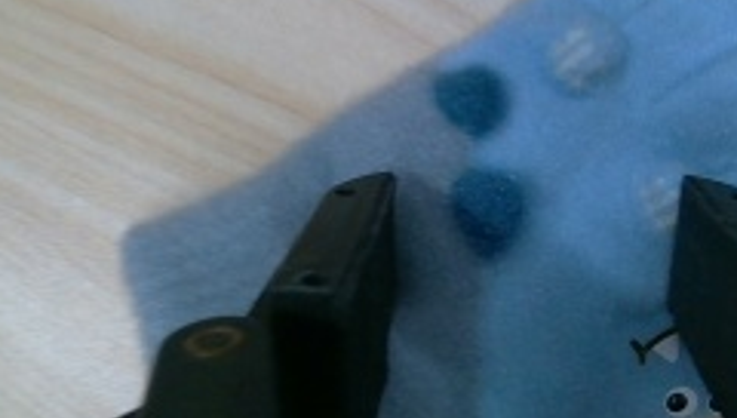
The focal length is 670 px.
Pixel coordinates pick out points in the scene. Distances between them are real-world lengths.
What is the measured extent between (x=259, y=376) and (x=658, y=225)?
0.060m

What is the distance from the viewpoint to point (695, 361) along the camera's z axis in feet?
0.267

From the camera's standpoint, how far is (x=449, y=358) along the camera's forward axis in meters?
0.097

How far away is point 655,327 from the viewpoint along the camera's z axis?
0.091m

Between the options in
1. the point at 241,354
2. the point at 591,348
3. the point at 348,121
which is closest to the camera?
the point at 241,354

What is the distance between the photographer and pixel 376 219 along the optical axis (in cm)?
8.8

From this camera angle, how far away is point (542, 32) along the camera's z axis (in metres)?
0.108

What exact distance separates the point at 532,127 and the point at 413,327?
3.5 cm

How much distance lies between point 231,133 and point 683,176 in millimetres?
80

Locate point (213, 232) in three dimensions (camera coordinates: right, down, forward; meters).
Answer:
(-0.024, 0.004, 0.112)

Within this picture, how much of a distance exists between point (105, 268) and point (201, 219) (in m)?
0.024

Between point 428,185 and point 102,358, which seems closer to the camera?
point 428,185

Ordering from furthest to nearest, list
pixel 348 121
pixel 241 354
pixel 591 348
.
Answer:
pixel 348 121, pixel 591 348, pixel 241 354

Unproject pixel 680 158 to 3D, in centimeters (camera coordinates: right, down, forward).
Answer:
(4.6, -0.7, 9.3)

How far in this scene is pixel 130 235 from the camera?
0.428ft

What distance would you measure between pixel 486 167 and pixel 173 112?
0.211ft

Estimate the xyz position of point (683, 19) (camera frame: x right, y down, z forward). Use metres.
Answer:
(0.053, -0.032, 0.105)

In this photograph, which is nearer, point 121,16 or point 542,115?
point 542,115

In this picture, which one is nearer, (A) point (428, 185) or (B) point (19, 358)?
(A) point (428, 185)

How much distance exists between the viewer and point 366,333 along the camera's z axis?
81mm

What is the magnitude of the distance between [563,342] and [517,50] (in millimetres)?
46

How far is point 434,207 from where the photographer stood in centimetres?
10.0

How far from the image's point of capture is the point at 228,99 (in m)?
0.129
